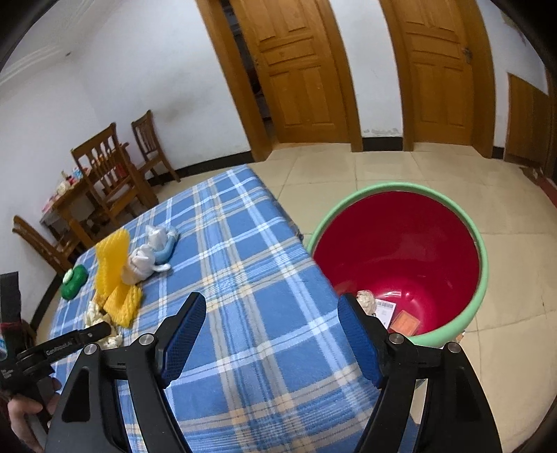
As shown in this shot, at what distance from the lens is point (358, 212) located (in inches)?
12.50

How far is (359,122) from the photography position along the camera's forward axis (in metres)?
1.406

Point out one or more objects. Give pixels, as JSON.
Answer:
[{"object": "bin", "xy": [481, 251]}]

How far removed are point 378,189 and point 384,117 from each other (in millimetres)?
1500

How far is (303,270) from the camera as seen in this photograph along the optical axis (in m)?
0.206

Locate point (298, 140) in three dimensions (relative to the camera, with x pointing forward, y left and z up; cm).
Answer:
(200.4, -24.8, 99.1)

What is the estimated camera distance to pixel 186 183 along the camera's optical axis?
212.8 cm

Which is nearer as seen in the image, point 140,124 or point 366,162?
point 366,162

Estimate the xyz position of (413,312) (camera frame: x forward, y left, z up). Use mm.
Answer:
(358, -288, -153)

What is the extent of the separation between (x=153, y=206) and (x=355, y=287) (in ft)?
5.732

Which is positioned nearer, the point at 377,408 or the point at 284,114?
the point at 377,408

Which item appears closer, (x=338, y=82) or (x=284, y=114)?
(x=338, y=82)

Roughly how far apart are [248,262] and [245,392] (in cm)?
13.7

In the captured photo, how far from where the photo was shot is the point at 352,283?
1.329ft

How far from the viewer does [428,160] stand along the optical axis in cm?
125.7

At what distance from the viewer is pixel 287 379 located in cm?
13.4

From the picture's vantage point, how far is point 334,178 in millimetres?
1373

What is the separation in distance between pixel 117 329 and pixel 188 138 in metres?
2.151
